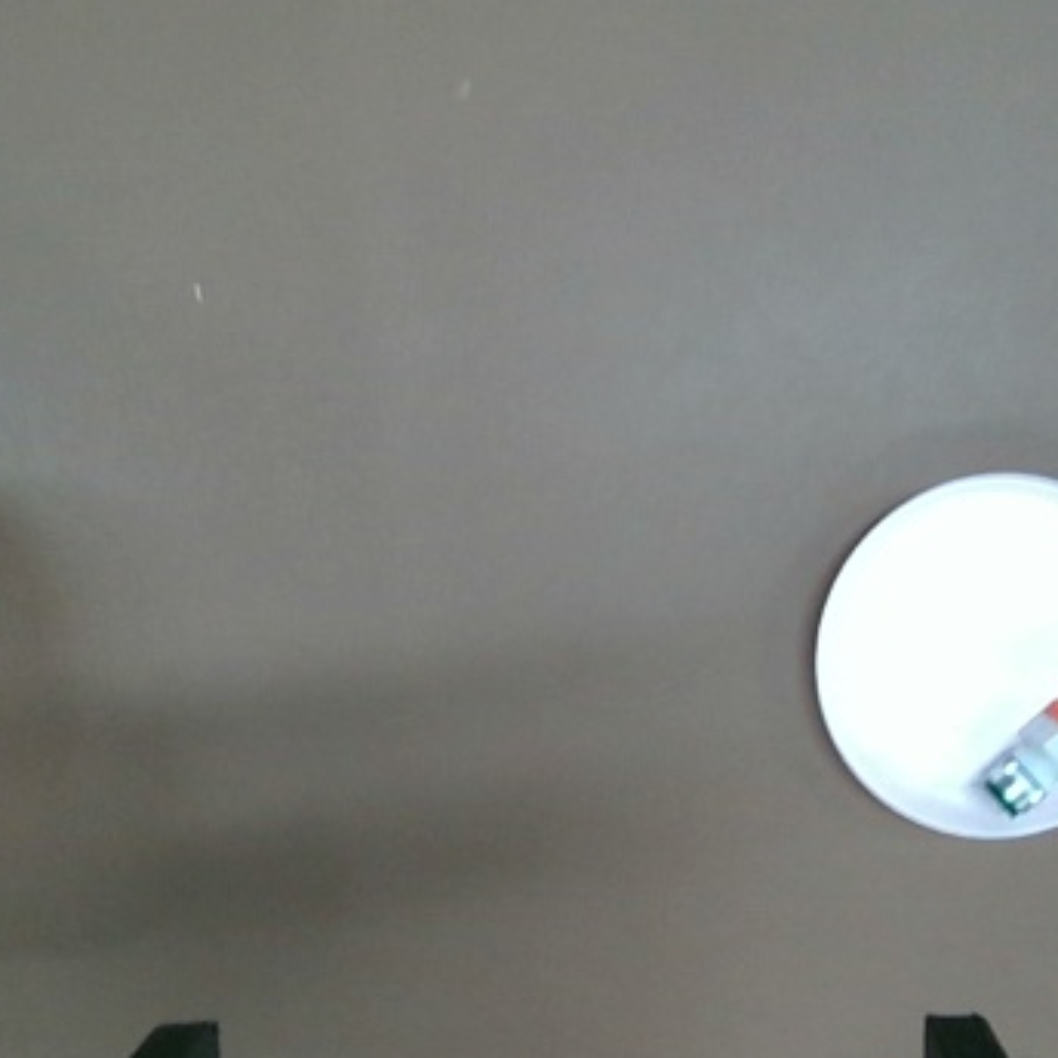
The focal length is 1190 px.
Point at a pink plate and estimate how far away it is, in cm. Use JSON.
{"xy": [954, 635], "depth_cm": 60.8}
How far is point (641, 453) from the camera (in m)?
0.606
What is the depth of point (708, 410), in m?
0.603
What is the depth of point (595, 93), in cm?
58.6
